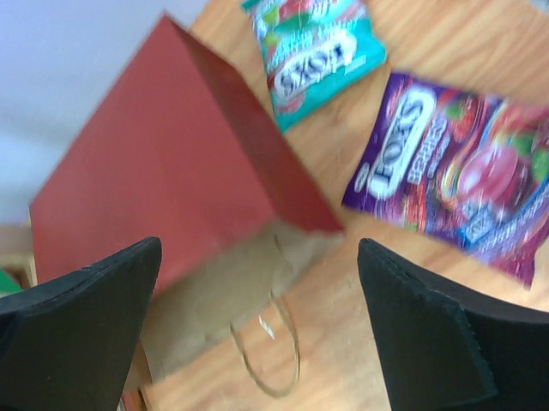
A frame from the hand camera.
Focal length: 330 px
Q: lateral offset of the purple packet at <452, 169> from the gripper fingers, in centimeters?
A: Right by 14.8 cm.
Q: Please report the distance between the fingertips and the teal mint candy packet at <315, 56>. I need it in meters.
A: 0.261 m.
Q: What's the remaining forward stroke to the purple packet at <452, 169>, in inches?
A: 4.2 in.
